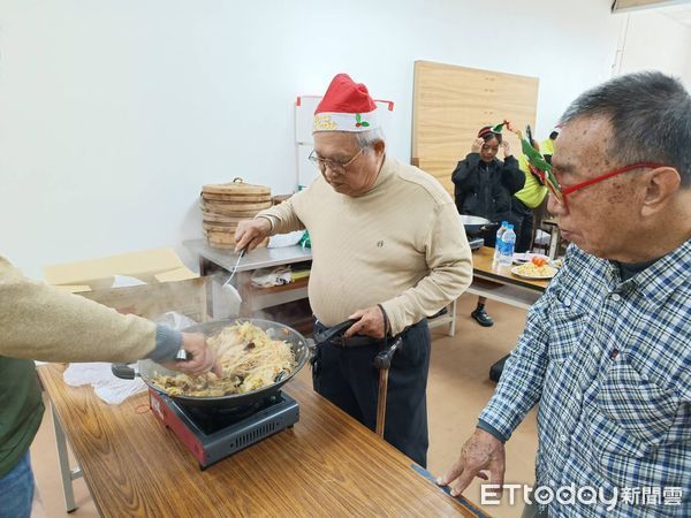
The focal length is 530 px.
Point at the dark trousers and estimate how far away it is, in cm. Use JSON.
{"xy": [363, 387], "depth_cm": 141.8}
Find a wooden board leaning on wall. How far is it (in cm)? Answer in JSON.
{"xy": [464, 112], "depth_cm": 371.1}
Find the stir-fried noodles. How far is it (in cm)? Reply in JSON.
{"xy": [236, 364], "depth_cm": 115.0}
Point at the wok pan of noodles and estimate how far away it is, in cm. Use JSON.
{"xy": [241, 364], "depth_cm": 115.3}
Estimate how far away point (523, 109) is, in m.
4.227
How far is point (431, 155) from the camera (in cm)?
355.3
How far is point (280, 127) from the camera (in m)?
2.781
